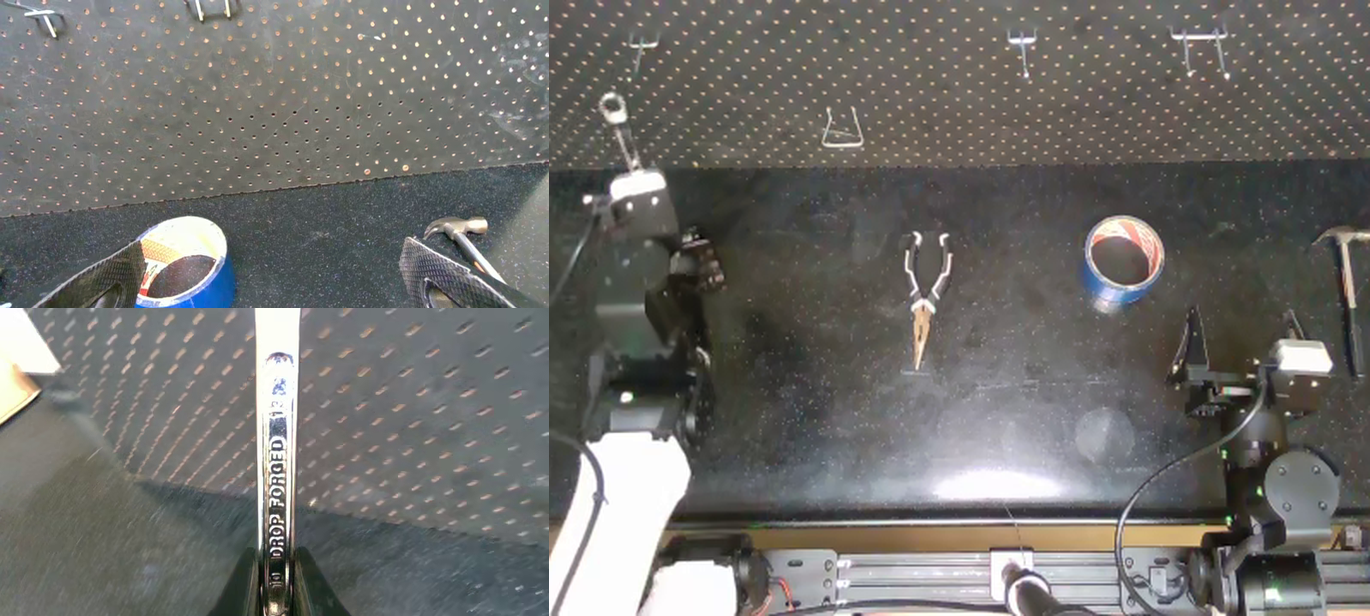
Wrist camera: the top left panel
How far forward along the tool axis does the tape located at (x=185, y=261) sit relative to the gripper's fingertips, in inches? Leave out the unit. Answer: 5
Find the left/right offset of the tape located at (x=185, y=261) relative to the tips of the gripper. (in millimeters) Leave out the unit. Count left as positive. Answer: 92
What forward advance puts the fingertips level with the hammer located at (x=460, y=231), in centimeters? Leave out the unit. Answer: 14
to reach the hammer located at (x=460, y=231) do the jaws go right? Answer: Yes
